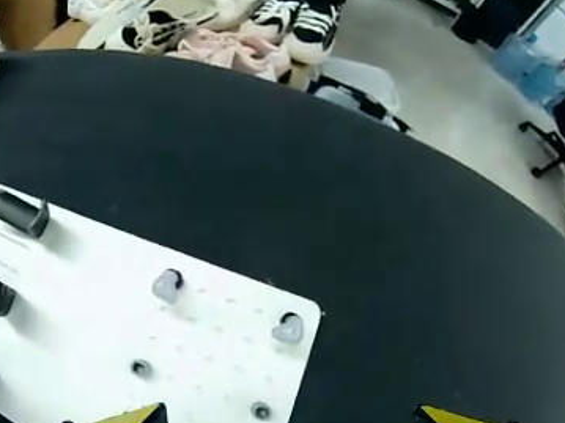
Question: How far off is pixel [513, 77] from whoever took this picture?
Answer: around 2031 millimetres

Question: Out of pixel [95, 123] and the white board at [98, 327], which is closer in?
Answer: the white board at [98, 327]

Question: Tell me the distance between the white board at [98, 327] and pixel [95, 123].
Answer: around 183 millimetres

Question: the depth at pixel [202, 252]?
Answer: around 228 millimetres

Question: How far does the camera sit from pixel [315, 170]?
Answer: around 277 millimetres

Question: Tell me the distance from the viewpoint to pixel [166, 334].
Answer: around 191 millimetres

